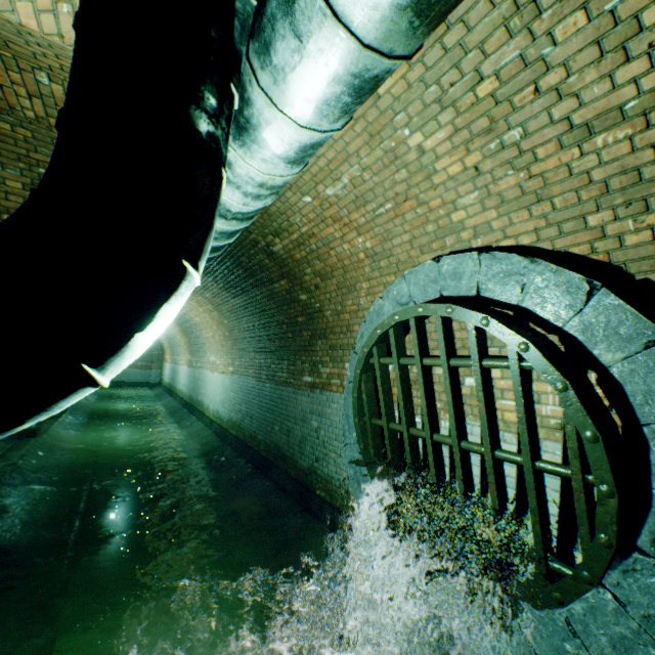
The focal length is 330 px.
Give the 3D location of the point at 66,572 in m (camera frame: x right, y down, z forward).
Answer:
(-3.05, 2.86, 3.82)

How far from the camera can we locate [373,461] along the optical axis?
12.7 feet

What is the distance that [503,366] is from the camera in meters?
2.45

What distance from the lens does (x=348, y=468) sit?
423 centimetres

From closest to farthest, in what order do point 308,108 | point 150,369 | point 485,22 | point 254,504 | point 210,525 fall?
point 308,108, point 485,22, point 210,525, point 254,504, point 150,369

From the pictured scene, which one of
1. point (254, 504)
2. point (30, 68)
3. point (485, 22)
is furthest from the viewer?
point (254, 504)

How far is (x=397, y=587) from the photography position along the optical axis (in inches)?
130

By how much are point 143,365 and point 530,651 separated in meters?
29.8

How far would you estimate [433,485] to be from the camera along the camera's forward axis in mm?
3117

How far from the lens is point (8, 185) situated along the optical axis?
371 centimetres

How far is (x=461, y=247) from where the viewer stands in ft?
9.97

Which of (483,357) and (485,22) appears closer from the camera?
(485,22)

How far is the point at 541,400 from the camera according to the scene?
2654mm

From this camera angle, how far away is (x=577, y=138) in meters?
2.06

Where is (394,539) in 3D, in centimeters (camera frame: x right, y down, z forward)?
(70, 222, 342)

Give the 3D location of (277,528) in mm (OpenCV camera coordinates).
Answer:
(-753, 3051, 4969)

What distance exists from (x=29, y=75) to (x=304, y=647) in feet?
17.9

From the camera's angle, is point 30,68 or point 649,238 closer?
point 649,238

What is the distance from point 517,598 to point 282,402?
494cm

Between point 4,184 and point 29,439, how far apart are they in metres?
7.03

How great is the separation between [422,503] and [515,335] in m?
2.05

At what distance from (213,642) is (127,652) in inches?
29.5
